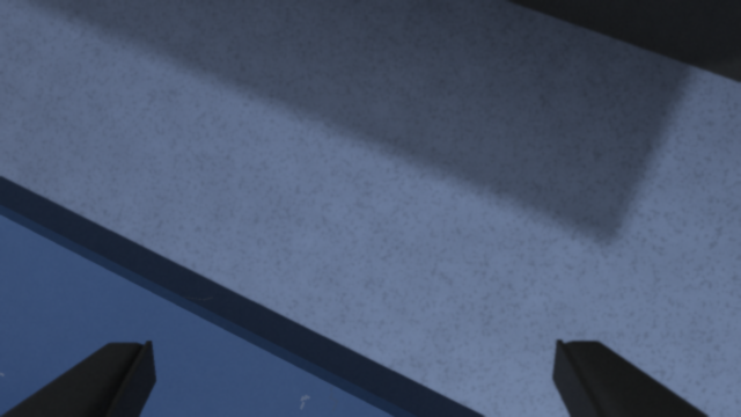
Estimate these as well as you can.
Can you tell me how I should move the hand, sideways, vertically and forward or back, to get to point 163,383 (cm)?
Left 5.1 centimetres, down 4.4 centimetres and forward 6.0 centimetres.
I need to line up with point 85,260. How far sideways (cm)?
Left 7.4 centimetres.
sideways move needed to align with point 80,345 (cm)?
Left 7.6 centimetres.
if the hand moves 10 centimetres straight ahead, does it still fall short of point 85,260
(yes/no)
No.
